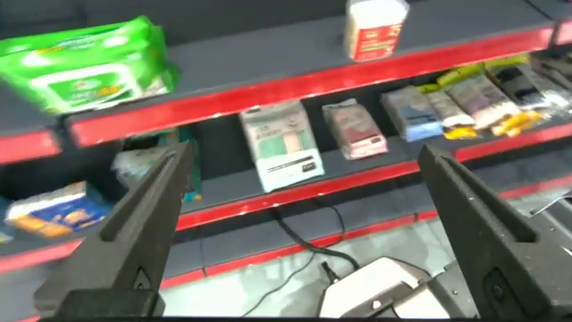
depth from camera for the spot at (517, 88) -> 0.896 m
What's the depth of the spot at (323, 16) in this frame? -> 0.564 m
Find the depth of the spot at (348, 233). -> 1.146 m
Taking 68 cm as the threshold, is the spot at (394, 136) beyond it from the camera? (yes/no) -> yes
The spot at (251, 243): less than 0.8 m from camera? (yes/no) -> no
